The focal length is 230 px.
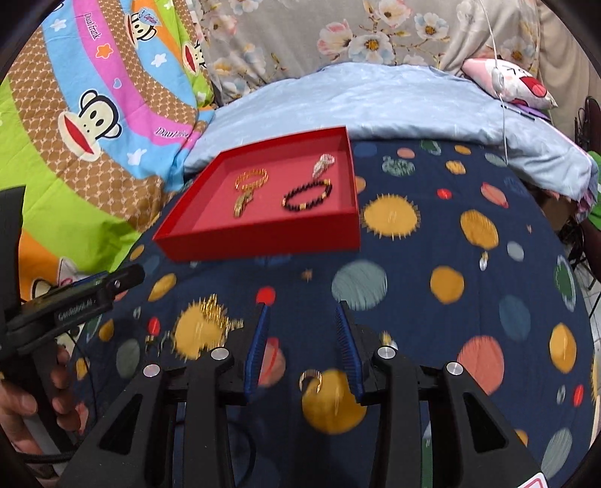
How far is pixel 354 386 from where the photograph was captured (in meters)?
0.069

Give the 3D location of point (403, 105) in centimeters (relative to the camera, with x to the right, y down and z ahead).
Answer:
(24.6, -35.5, 44.0)

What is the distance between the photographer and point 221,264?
0.256 meters

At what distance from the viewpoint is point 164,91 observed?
54.4cm

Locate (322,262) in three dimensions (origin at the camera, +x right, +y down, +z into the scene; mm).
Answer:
(20, 10, 224)

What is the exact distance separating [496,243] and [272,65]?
119.8cm

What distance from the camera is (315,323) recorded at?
185mm

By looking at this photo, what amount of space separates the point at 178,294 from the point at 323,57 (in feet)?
3.829

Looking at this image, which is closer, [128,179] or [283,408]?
[283,408]

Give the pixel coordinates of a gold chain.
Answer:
(218, 319)

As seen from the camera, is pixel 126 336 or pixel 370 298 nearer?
pixel 370 298

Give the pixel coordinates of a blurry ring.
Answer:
(311, 380)

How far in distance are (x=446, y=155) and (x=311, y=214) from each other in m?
0.298

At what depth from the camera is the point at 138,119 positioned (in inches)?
18.57

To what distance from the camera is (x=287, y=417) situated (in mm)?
137

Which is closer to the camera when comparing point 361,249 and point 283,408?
point 283,408

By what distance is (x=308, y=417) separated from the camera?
13.4cm

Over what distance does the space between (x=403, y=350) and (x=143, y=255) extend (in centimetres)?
38.3

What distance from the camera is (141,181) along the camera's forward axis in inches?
16.96
